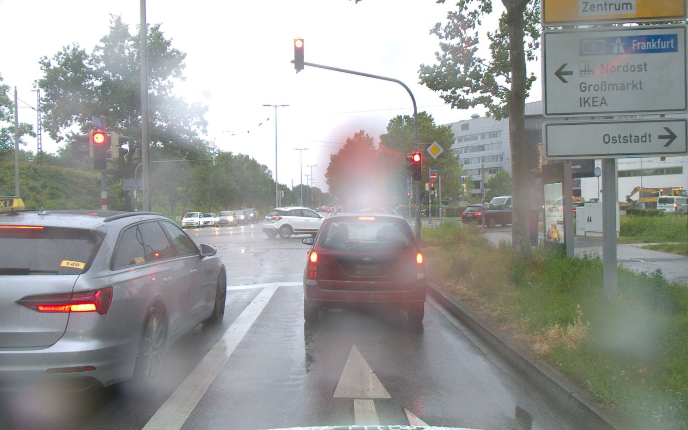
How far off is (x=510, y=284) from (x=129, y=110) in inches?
2461

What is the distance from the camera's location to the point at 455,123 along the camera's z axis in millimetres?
8369

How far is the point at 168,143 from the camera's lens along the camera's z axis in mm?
61469

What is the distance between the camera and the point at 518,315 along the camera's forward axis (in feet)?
23.9

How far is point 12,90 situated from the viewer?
47.1 m

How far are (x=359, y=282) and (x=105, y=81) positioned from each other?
213ft

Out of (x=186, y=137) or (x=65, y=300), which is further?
(x=186, y=137)

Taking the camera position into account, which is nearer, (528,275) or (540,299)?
(540,299)

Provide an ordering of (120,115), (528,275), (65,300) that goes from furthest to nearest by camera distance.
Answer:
(120,115)
(528,275)
(65,300)

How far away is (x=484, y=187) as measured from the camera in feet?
27.4

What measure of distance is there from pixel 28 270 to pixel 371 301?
13.7 feet

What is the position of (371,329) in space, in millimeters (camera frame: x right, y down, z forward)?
(266, 1409, 7217)

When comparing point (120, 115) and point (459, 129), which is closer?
point (459, 129)

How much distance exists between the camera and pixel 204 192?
3030 inches

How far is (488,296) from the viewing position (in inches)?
359

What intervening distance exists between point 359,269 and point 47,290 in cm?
403

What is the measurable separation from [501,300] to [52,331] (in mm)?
6057

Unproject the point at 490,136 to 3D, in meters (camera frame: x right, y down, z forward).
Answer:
(2.00, -1.02, 8.24)

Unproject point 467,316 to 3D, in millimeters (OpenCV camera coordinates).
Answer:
(1637, 1389, 8062)

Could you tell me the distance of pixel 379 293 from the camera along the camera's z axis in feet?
23.7

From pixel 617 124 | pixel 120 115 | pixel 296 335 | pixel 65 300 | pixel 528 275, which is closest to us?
pixel 65 300

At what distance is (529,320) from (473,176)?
2.11 meters

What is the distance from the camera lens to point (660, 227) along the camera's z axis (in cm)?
2193
